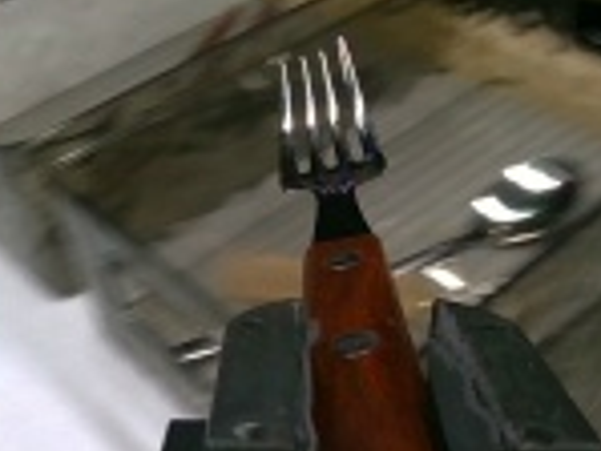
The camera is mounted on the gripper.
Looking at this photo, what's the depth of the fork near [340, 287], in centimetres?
roughly 15.4cm
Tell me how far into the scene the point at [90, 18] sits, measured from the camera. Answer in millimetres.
roughly 496mm
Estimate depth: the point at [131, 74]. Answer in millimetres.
roughly 509mm
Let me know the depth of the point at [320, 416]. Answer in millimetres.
roughly 96mm
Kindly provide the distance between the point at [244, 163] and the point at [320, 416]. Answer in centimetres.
roughly 30.4cm
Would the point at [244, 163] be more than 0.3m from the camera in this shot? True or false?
true
